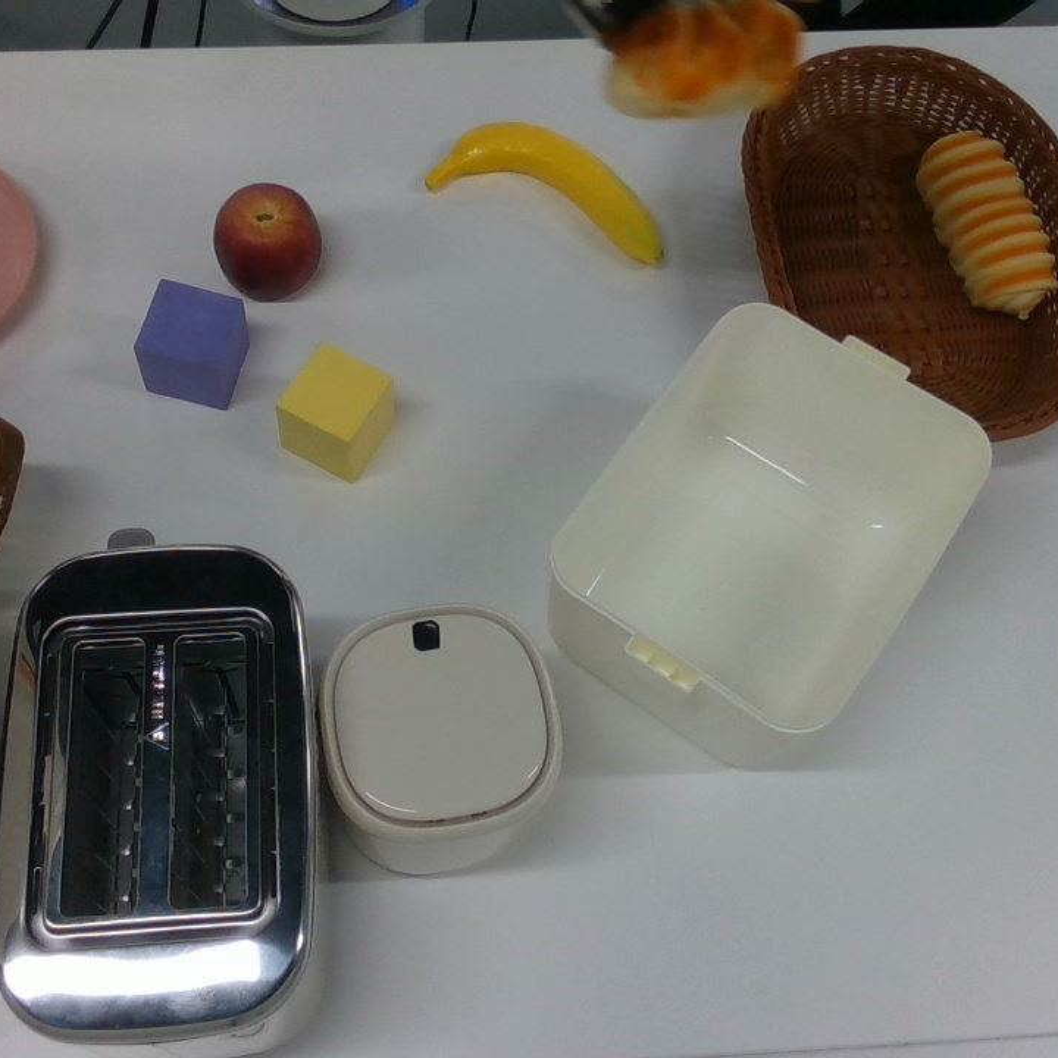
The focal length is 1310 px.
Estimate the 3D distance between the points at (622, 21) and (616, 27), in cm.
1.4
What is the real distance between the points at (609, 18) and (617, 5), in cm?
1.9
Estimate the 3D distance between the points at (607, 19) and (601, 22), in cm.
0.8
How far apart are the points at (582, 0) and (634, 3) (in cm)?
5.2
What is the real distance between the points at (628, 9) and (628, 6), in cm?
0.4
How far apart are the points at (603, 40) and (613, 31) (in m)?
0.012
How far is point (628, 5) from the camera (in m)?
0.699
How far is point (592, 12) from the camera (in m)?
0.655
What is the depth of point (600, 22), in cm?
68.5
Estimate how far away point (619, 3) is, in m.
0.705
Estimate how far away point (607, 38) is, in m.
0.744
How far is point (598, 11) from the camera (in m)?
0.658
